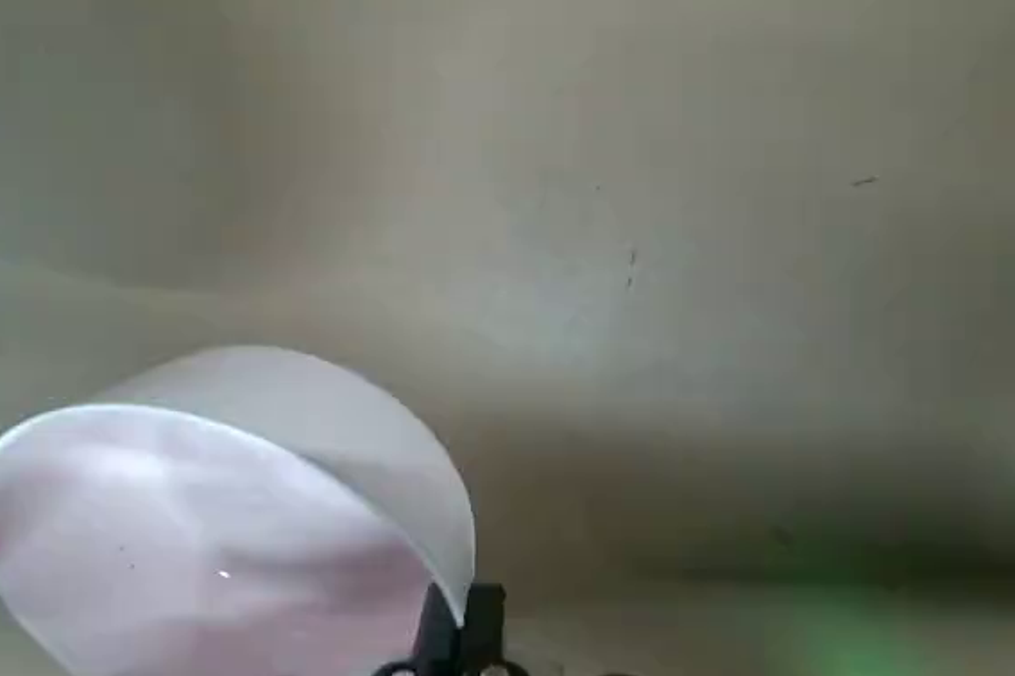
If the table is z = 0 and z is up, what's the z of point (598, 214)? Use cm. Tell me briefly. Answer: It's 0.0 centimeters up.
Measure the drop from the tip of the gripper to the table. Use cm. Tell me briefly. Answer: I'd estimate 16.1 centimeters.
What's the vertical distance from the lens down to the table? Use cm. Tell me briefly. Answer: It's 26.8 centimeters up.
